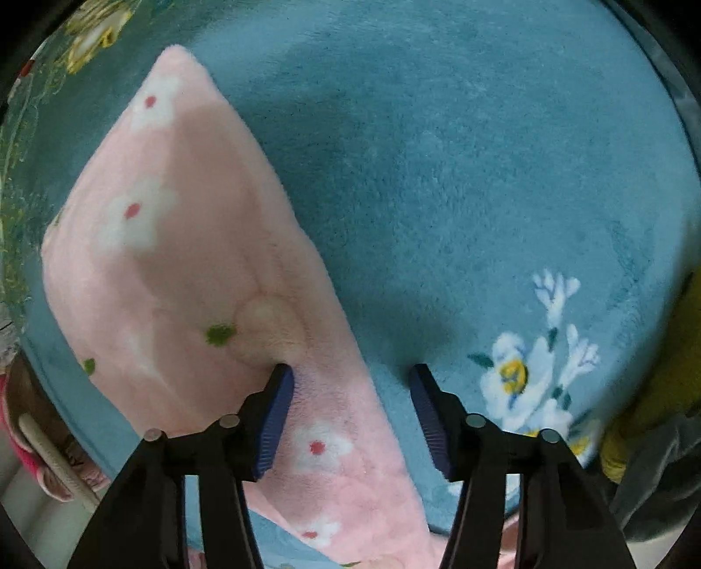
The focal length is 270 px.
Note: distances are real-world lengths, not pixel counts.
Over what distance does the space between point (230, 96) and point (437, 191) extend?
0.103 metres

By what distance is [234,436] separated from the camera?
6.8 cm

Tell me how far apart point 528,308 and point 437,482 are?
0.130 meters

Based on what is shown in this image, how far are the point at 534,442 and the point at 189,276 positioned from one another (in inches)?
5.74

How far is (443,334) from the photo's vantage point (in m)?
0.117

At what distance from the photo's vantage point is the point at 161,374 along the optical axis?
0.369 feet

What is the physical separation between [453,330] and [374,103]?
0.105 meters

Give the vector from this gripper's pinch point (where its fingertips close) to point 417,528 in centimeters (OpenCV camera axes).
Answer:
(5.4, 14.8, 2.3)

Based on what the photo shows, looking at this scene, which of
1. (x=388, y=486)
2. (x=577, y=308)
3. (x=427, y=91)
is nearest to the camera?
(x=427, y=91)

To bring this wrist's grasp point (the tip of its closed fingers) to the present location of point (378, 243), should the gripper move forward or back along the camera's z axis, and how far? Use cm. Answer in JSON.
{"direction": "back", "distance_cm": 2.4}

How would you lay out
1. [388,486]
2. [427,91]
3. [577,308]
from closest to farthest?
[427,91]
[577,308]
[388,486]

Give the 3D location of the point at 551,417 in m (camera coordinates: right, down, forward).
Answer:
(0.137, 0.079, 0.132)

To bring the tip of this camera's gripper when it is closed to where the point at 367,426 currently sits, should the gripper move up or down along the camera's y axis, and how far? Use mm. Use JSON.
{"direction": "down", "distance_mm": 28}

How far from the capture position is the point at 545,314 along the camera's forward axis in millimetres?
112

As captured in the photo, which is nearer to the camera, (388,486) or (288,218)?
(288,218)

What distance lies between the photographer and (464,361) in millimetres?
121

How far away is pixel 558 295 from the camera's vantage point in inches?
4.28

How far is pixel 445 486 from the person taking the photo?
149 millimetres

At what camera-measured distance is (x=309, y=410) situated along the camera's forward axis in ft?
0.386

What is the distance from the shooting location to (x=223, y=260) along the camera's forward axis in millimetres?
103

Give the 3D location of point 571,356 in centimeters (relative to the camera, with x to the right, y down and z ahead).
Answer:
(13.3, 3.4, 11.8)

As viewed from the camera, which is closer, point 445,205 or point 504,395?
point 445,205

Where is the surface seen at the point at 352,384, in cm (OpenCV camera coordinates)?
(0.1, 3.8, 11.8)

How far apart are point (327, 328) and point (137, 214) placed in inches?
4.36

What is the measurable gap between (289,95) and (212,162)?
4.4 centimetres

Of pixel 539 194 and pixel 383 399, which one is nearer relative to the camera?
pixel 539 194

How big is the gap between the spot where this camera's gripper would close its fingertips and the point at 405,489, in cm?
9.8
